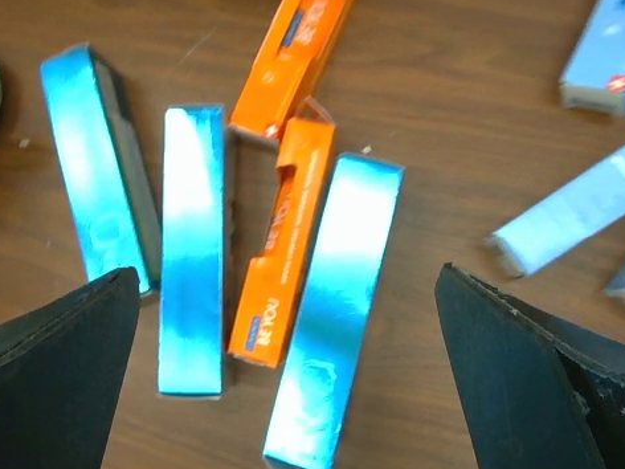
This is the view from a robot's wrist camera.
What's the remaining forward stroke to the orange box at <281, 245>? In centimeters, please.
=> 11.6
